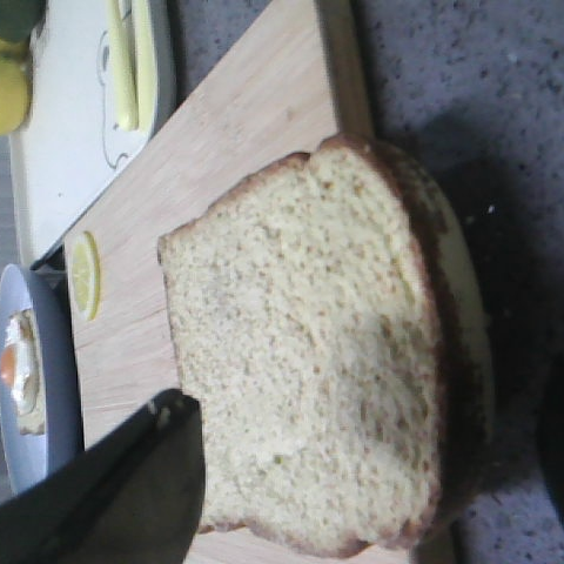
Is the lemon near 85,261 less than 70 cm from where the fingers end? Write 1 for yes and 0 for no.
1

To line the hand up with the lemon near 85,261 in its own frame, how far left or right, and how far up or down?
left 17.9 cm / down 5.7 cm

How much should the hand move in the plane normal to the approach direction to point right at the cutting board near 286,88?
left 2.7 cm / up 5.9 cm

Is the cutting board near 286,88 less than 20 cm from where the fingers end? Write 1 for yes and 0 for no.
1

